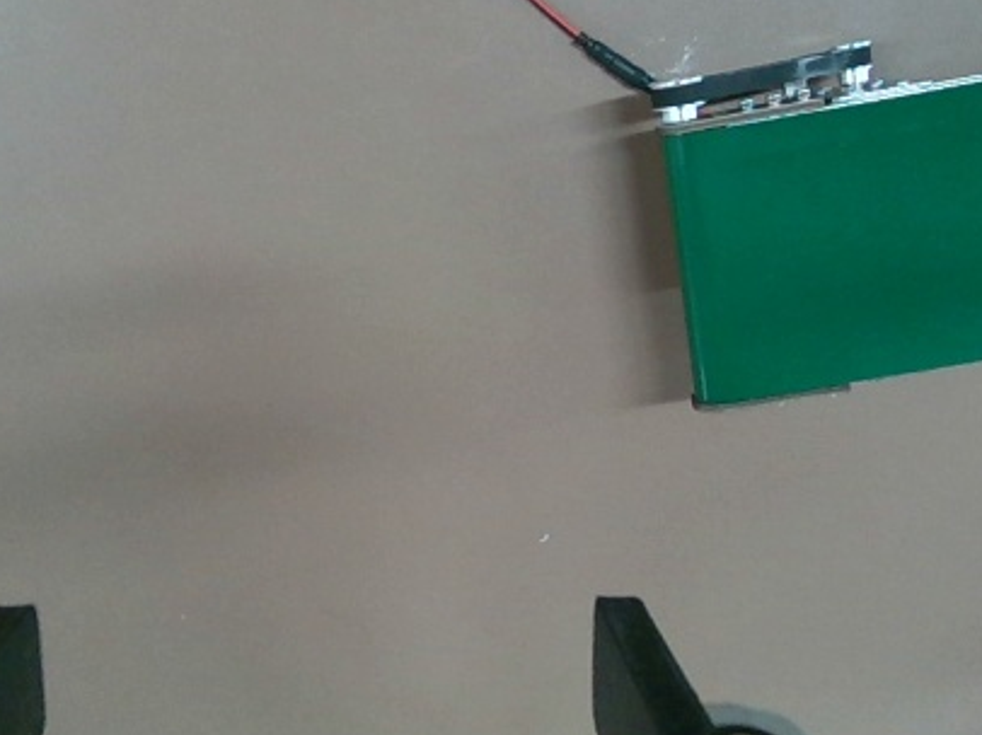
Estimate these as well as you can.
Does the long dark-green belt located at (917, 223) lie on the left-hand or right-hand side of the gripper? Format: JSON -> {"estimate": "right"}
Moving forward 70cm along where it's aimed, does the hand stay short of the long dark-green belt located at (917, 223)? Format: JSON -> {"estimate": false}
